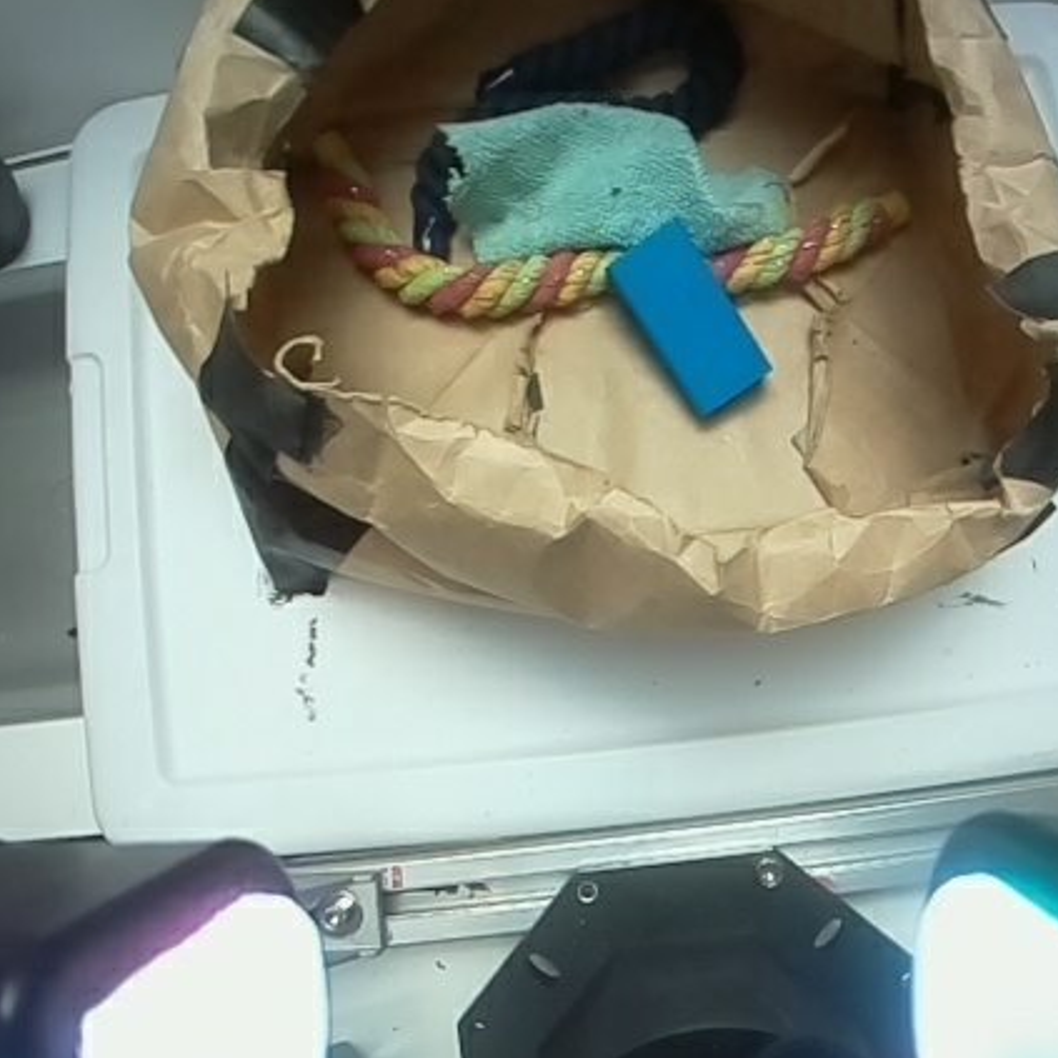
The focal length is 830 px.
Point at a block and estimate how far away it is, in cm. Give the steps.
Position in the image: (686, 318)
Edges: (639, 243), (740, 398)
Apparent size = √((740 − 639)² + (398 − 243)²) = 185 px
Physical size ≈ 6.4 cm
Distance from the camera = focal length × physical size / apparent size = 830 × 6.4 / 185 = 28.7 cm
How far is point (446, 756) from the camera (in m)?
0.299
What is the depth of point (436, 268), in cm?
29.6
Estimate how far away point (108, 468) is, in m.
0.314
